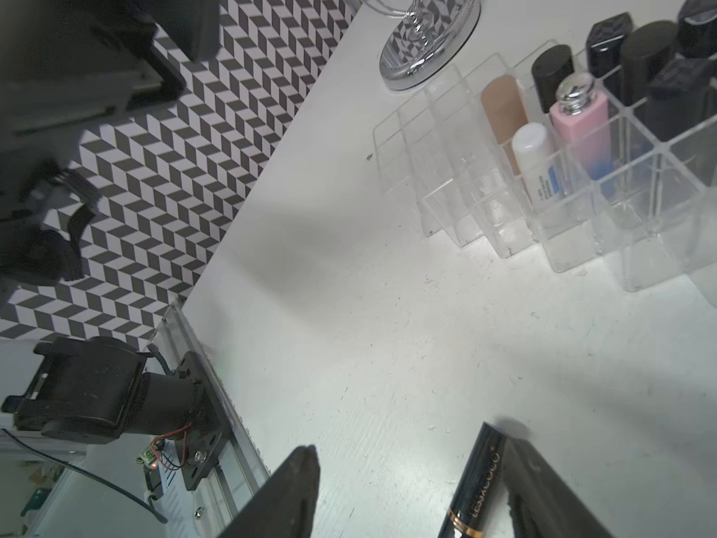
1. I need to know: is the black lipstick @ (475, 484) nearer the camera than the organizer @ (563, 242) is? True or false?
True
2. Distance of point (680, 299) from the lens? In mm, please.
137 mm
3. distance from the organizer @ (563, 242) to the black lipstick @ (475, 484)? In mm, please.
146 mm
4. How far does point (397, 306) lie from the point of view of this shot? In mm, please.
256 mm
5. Point (255, 293) or point (529, 339): which one is farther away from the camera?
Point (255, 293)
6. what is distance of point (654, 90) to the camera
In mm, please.
115 mm
7. Looking at this photo, what's the depth of point (233, 301)? In mm, please.
453 mm
